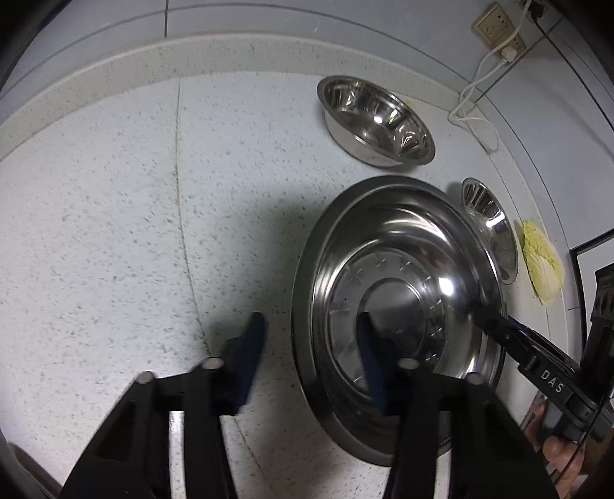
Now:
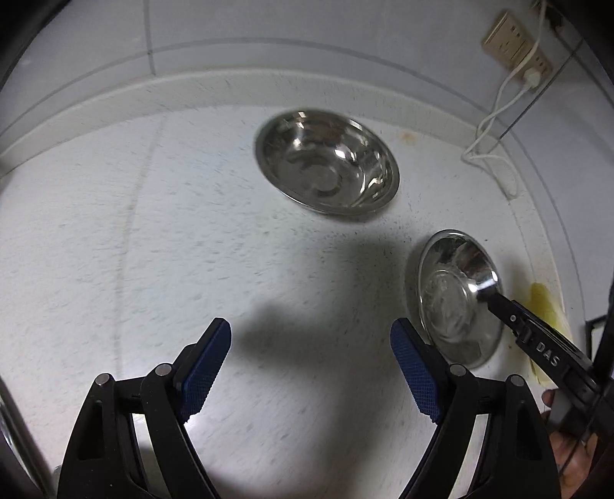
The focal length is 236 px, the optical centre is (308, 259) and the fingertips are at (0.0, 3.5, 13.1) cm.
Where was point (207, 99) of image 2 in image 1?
[226, 64]
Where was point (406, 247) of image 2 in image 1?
[441, 193]
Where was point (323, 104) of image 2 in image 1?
[340, 72]
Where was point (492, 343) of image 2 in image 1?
[512, 266]
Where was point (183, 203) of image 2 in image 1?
[244, 162]
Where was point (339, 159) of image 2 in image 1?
[376, 123]
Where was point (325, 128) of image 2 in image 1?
[367, 95]
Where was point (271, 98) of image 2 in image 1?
[293, 65]
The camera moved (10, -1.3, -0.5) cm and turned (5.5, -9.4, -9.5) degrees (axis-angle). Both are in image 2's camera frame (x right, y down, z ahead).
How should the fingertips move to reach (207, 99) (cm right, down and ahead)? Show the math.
Same point in image 1: (226, 64)
Lens distortion: too large to triangulate
Depth ≈ 21.0 cm
Right of the camera ≈ -11.7 cm
Down from the camera ≈ -18.7 cm
From the fingertips = (right, down, depth) − fingertips = (-11.7, -18.7, 21.0) − (0.0, 3.5, 13.1) = (-11.7, -22.2, 7.9) cm
Between the fingers? no
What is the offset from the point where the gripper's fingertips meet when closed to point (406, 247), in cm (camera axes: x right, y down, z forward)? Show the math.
Same point in image 1: (441, 193)
Lens distortion: too large to triangulate
Depth ≈ 21.3 cm
Right of the camera ≈ 9.4 cm
Down from the camera ≈ -1.2 cm
From the fingertips = (right, down, depth) − fingertips = (9.4, -1.2, 21.3) − (0.0, 3.5, 13.1) = (9.4, -4.7, 8.2) cm
Between the fingers? no
